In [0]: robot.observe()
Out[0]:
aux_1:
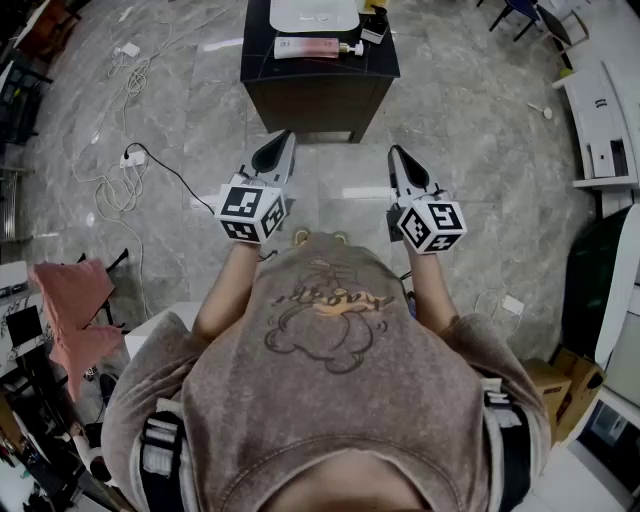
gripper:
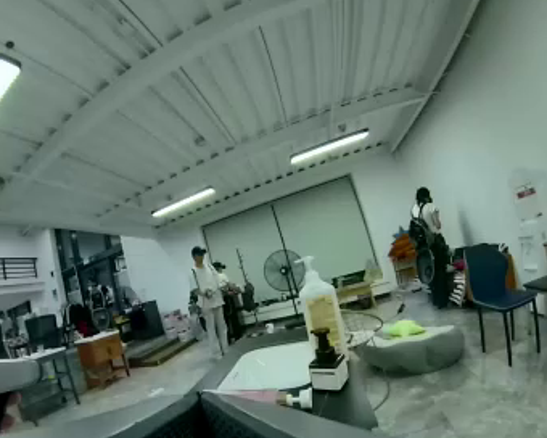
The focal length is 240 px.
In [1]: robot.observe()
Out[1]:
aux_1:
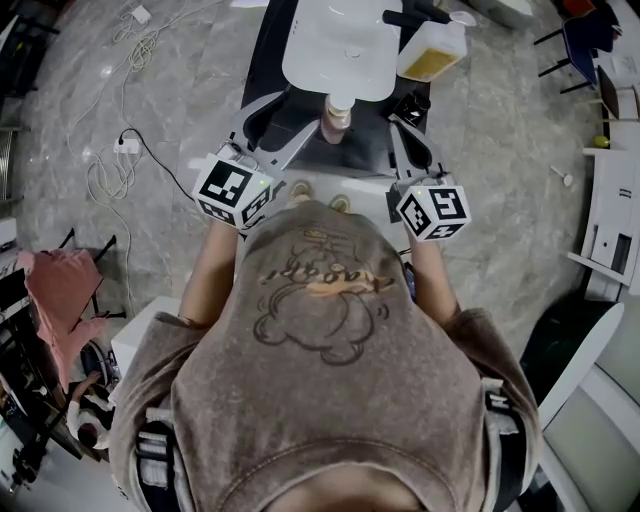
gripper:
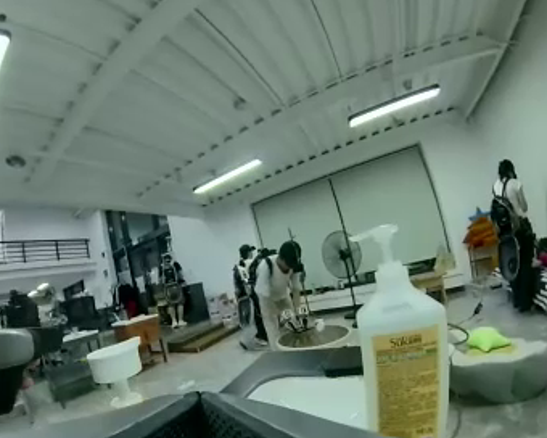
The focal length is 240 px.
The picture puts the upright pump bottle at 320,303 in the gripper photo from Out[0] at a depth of 66 centimeters.
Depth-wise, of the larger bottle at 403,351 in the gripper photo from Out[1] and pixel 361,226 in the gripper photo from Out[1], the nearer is the larger bottle at 403,351 in the gripper photo from Out[1].
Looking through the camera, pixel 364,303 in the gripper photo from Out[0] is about 432 centimeters away.
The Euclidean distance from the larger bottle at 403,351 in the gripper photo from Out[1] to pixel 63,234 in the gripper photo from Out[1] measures 605 centimeters.
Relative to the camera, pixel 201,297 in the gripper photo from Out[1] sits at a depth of 522 centimeters.
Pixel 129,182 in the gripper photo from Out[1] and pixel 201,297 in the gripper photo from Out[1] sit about 304 centimeters from each other.
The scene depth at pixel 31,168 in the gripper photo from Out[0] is 189 centimeters.
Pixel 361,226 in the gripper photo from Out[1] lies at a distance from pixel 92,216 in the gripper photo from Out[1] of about 581 centimeters.
